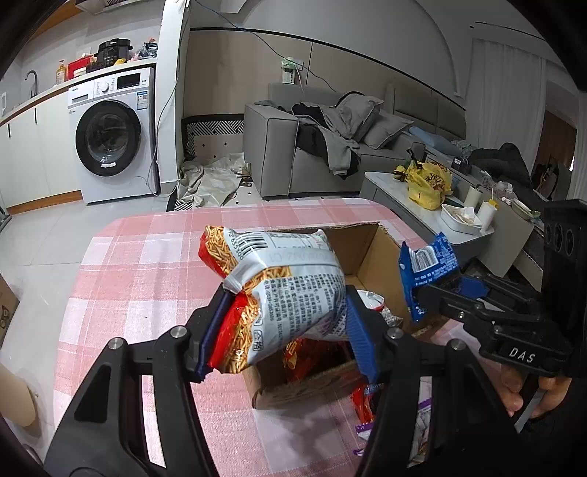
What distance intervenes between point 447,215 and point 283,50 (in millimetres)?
2398

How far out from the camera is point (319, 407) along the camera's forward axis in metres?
0.239

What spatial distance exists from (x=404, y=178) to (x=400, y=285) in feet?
4.572

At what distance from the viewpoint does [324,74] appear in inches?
89.53

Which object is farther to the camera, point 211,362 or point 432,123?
point 432,123

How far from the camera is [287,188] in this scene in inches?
80.14

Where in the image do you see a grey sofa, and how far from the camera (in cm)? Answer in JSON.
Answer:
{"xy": [309, 174], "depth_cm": 198.6}

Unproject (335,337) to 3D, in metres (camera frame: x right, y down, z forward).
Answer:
(0.029, 0.063, 0.126)

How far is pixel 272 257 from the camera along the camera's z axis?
0.116 metres

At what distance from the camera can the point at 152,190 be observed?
185.4 centimetres

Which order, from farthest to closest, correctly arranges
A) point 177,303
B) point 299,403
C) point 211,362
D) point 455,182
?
point 455,182 > point 177,303 > point 299,403 > point 211,362

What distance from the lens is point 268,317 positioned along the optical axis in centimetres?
9.7

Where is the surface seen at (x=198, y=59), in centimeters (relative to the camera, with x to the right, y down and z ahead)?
(-96.6, -186.5, 175.2)

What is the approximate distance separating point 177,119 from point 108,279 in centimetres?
188.2

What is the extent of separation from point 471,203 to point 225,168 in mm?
2438

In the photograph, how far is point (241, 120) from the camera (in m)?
2.420

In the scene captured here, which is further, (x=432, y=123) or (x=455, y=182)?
(x=432, y=123)

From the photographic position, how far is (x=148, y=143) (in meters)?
1.593
